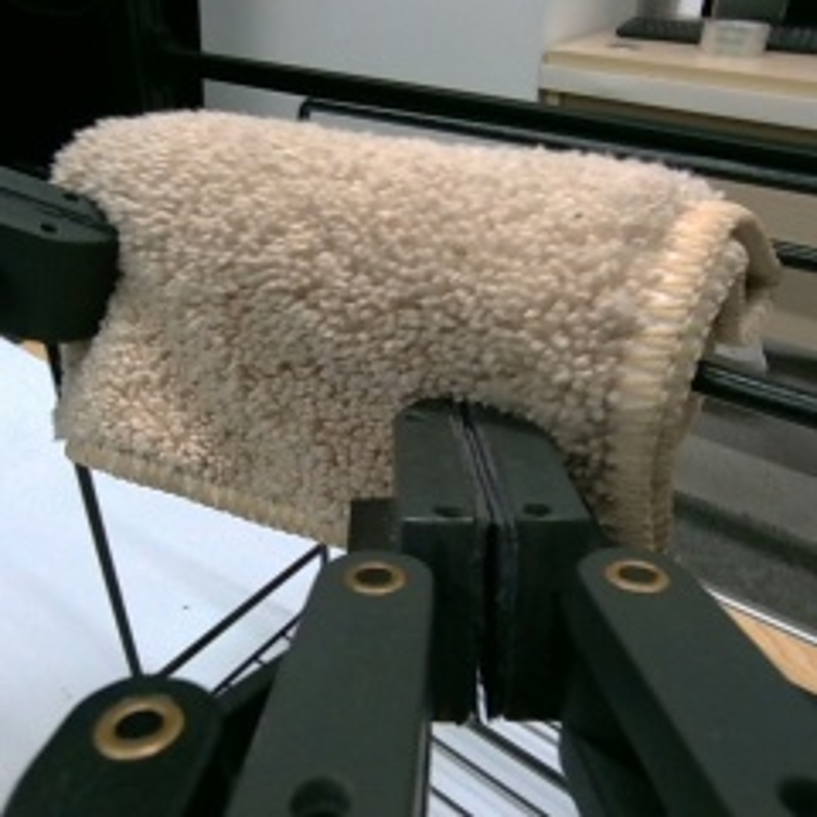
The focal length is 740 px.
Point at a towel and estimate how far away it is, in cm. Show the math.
Pixel: (372, 270)
Edges: (110, 309), (692, 375)
Size in the image = sqrt((692 - 110)**2 + (375 - 309)**2) = 586 px
Actual size ~ 10.2 cm
Depth = focal length * actual size / size in the image = 740 * 10.2 / 586 = 12.9 cm
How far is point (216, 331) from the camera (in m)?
0.13
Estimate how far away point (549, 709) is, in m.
0.08
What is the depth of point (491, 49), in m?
1.29
